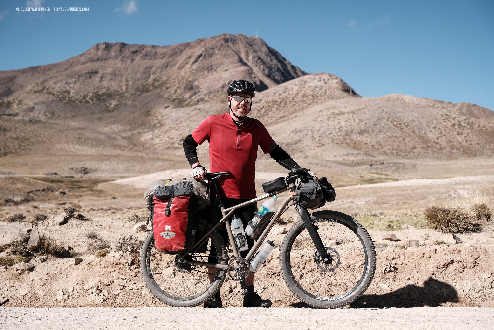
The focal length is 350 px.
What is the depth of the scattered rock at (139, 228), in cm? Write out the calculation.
Edge pixels: (132, 228), (146, 227)
True size ≈ 31.7 cm
Size in pixels = √((146 − 132)² + (228 − 227)²) = 14 px
Depth = focal length × true size ÷ size in pixels = 350 × 31.7 ÷ 14 = 792.5 cm
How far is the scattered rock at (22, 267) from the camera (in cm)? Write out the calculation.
Edge pixels: (12, 266), (34, 266)
True size ≈ 31.6 cm
Size in pixels = 34 − 12 = 22 px
Depth = focal length × true size ÷ size in pixels = 350 × 31.6 ÷ 22 = 502.7 cm
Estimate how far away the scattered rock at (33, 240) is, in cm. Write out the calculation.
Edge pixels: (34, 229), (32, 249)
True size ≈ 32.2 cm
Size in pixels = √((34 − 32)² + (249 − 229)²) = 20 px
Depth = focal length × true size ÷ size in pixels = 350 × 32.2 ÷ 20 = 563.5 cm
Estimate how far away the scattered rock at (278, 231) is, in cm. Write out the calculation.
Edge pixels: (271, 231), (286, 230)
True size ≈ 31.4 cm
Size in pixels = √((286 − 271)² + (231 − 230)²) = 15 px
Depth = focal length × true size ÷ size in pixels = 350 × 31.4 ÷ 15 = 732.7 cm
